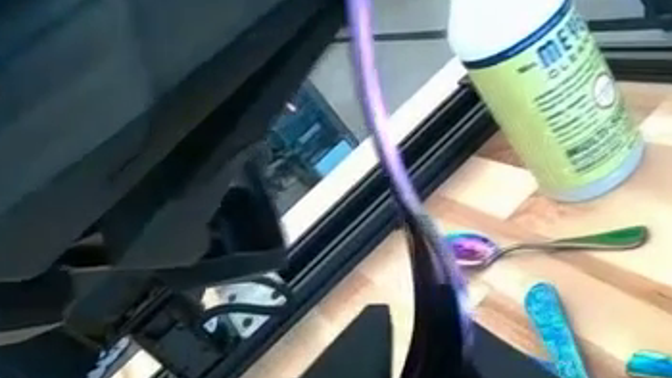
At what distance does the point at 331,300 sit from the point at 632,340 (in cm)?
23.9

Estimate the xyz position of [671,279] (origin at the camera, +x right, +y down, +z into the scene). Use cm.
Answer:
(16.1, 4.3, 29.1)

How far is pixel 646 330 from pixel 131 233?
25.1 cm

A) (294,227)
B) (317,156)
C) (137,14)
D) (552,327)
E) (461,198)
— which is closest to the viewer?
(137,14)

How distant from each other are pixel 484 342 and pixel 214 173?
0.054 metres

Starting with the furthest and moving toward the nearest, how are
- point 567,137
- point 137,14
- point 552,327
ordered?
point 567,137 → point 552,327 → point 137,14

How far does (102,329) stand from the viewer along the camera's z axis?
42.2cm

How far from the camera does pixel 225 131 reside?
103mm

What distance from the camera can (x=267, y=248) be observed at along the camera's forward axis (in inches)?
7.10

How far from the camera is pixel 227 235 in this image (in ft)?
0.576

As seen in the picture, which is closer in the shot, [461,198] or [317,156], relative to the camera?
[461,198]

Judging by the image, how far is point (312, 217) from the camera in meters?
0.580

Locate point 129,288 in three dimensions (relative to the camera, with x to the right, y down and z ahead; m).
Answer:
(-0.140, 0.068, 0.426)

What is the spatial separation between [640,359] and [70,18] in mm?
262

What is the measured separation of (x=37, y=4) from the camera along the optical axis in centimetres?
9.3

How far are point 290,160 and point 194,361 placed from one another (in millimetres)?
2190

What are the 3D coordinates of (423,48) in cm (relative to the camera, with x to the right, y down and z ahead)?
(43.2, -68.6, 310.6)

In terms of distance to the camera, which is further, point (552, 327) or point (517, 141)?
point (517, 141)

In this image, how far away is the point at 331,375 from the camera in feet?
0.247

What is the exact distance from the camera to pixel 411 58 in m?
3.108

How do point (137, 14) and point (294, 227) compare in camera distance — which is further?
point (294, 227)

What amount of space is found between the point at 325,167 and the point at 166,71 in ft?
7.822

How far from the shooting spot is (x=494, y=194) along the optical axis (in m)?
0.439
